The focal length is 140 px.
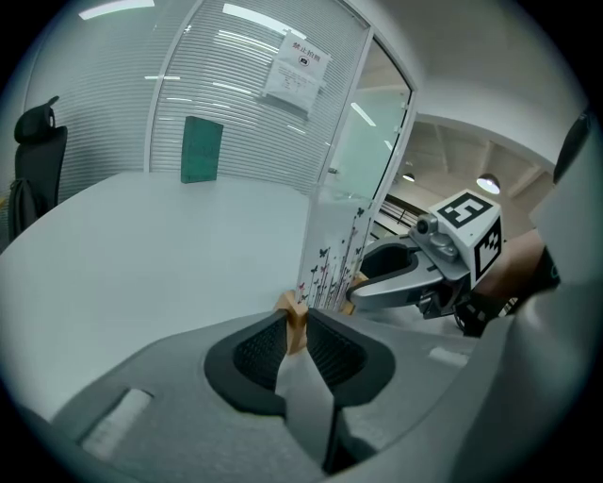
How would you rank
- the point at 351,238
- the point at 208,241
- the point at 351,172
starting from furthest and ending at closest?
1. the point at 351,172
2. the point at 208,241
3. the point at 351,238

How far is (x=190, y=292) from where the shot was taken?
13.7 centimetres

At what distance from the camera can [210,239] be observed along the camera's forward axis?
0.230m

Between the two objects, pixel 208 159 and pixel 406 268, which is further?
pixel 208 159

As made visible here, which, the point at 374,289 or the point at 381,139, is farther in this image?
the point at 381,139

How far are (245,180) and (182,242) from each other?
2.054 feet

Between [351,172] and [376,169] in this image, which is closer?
[376,169]

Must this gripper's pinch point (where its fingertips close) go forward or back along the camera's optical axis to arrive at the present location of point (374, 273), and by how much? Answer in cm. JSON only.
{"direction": "forward", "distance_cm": 7.6}

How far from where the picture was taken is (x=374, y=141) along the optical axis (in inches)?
57.36

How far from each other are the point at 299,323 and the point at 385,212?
210.2 cm

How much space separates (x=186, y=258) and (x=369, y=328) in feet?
0.766

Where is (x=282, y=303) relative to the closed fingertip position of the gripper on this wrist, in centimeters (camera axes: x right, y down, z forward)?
(-2.3, 0.1, 0.6)

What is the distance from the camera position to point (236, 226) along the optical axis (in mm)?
295

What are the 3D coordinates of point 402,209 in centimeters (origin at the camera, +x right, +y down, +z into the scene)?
(134.0, -38.7, 159.7)

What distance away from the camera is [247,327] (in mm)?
79

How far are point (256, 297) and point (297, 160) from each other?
0.944m

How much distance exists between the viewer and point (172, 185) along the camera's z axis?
399mm

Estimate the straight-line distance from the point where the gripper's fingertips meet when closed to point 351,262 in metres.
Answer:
0.059

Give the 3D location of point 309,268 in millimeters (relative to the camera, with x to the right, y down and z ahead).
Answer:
(8, 23, 111)

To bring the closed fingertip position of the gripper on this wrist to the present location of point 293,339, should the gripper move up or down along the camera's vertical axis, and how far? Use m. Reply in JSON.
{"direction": "down", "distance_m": 0.037}

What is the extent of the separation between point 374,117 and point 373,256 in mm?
2116

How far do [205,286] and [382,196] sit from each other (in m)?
1.935

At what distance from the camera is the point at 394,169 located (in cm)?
143.2

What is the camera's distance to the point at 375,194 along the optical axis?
5.294ft

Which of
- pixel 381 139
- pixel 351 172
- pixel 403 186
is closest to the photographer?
pixel 381 139

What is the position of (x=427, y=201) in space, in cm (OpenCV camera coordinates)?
(458.4, -137.6, 401.9)

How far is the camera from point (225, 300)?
14.7 centimetres
